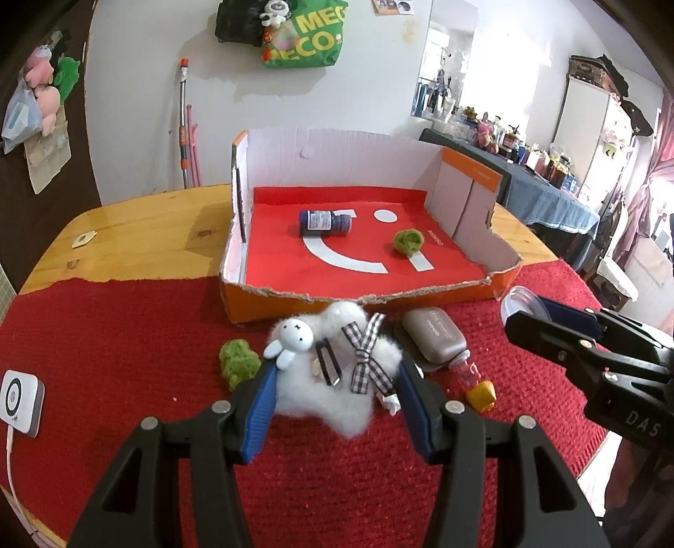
(1) Q: distance between the point at (x=450, y=296) and the point at (x=498, y=240)? [mm] Number only.
Solution: 113
(2) Point to a green pompom, then give the depth in mm.
Solution: (x=238, y=365), 140 mm
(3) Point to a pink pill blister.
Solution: Can't see any pink pill blister.
(4) Locate a grey-brown case and estimate the distance from the camera (mm).
Solution: (x=434, y=335), 173 mm
(5) Looking at this photo, what's the depth of the green ball at (x=407, y=241)? [mm] Number only.
Solution: 260
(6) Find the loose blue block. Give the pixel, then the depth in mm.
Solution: No loose blue block visible.
